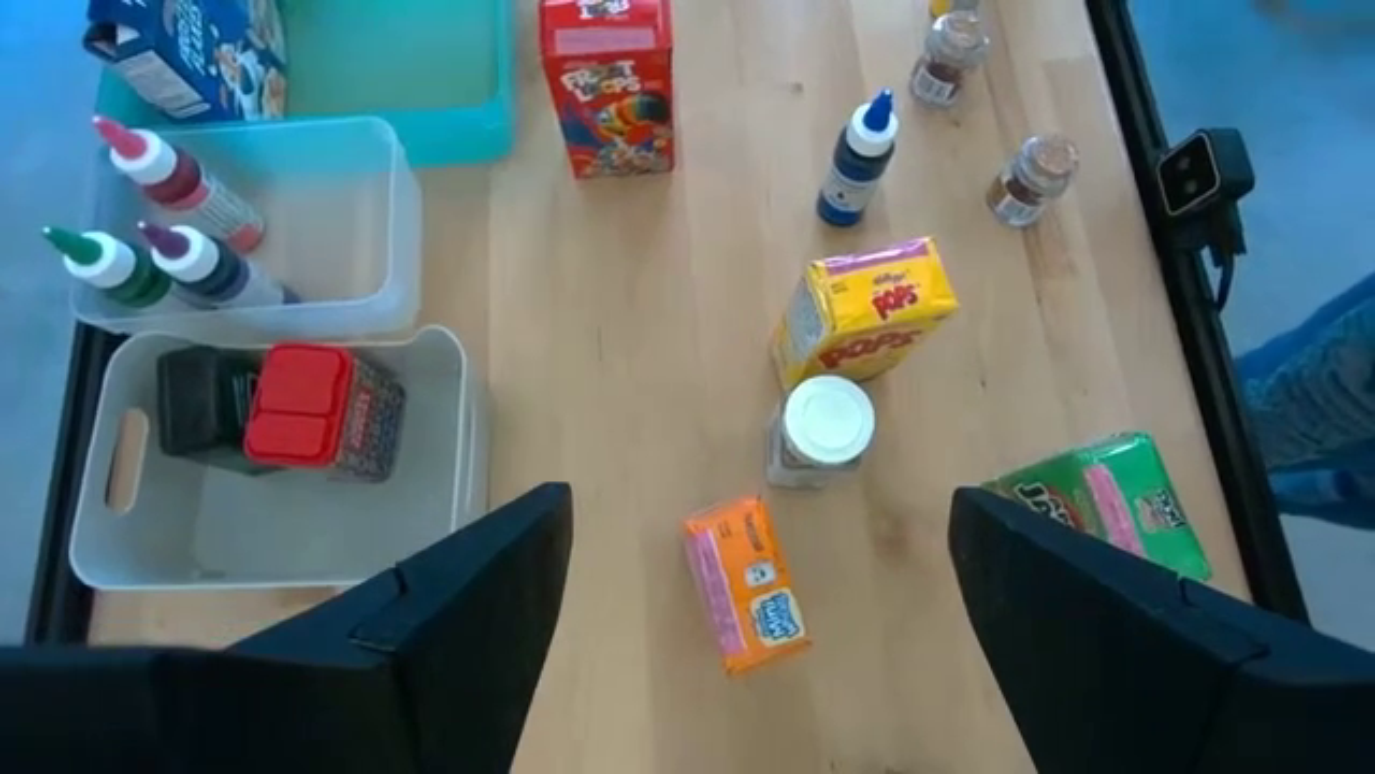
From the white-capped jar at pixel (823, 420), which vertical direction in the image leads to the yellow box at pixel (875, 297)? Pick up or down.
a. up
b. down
a
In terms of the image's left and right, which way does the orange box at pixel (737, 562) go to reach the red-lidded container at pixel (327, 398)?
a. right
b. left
b
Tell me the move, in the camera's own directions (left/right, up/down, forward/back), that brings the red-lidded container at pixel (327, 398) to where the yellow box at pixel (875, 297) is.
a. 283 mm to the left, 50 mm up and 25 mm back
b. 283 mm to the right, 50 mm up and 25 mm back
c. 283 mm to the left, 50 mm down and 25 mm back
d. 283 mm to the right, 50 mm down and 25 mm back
b
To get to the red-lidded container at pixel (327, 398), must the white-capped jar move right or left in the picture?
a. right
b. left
b
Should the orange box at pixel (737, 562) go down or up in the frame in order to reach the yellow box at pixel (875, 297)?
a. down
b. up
b
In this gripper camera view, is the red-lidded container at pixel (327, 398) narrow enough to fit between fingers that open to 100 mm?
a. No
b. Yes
b
